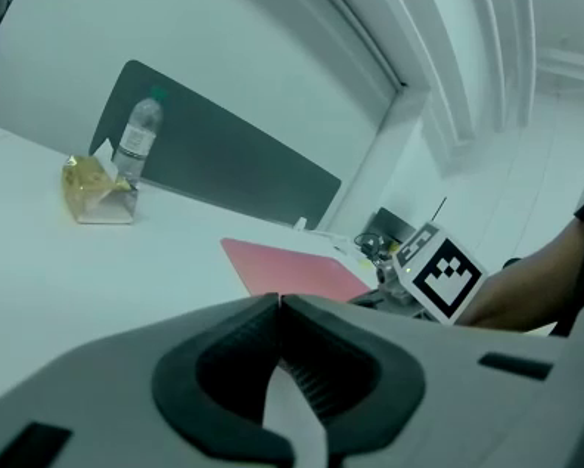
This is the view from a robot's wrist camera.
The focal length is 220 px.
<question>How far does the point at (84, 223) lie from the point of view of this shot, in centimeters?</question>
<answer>About 24.5 centimeters.</answer>
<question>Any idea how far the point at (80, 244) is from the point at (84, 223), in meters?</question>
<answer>I'd say 0.049 meters.</answer>
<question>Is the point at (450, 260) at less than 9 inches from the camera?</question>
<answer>Yes.</answer>
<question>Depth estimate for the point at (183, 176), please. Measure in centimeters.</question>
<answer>Approximately 51.0 centimeters.</answer>
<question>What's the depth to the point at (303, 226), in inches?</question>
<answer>About 34.0 inches from the camera.</answer>
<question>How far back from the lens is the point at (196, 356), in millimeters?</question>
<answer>It's about 61 millimeters away.</answer>
